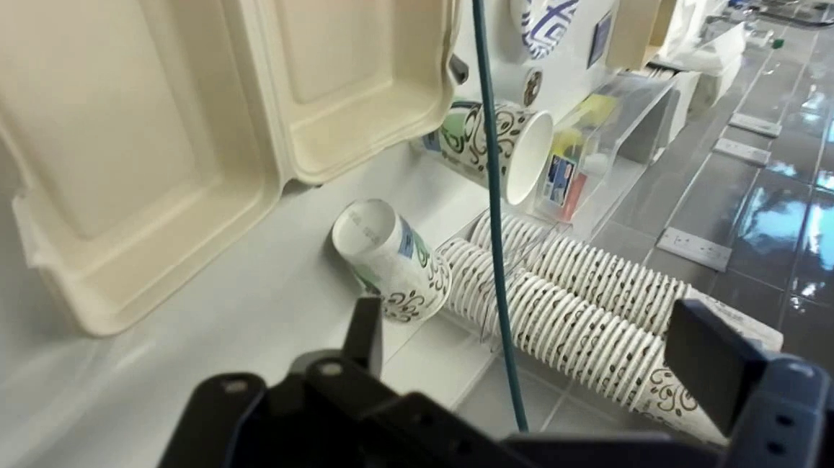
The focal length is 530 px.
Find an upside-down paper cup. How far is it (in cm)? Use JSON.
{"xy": [396, 262], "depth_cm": 45.8}
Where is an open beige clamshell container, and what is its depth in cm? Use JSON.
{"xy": [153, 136], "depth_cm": 28.6}
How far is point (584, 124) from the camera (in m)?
0.86
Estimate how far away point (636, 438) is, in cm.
9.6
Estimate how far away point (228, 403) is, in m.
0.10
